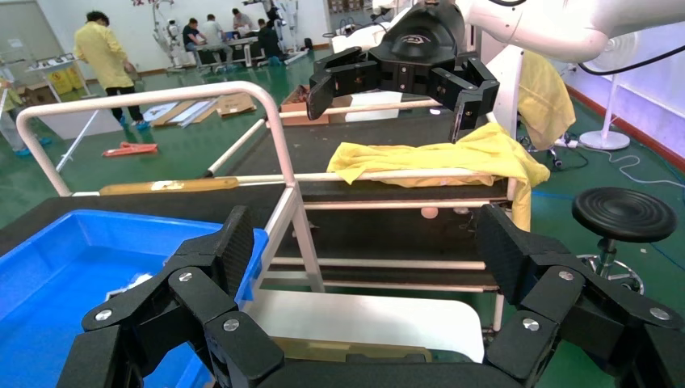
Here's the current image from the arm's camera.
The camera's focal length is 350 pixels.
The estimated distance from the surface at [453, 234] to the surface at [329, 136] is 0.69 metres.
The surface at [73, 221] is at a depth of 0.59 metres.
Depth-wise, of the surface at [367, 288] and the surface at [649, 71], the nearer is the surface at [367, 288].
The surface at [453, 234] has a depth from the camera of 1.48 metres.
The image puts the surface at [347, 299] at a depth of 0.80 metres.
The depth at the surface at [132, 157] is 3.53 metres.
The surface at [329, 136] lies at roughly 1.60 metres from the camera.
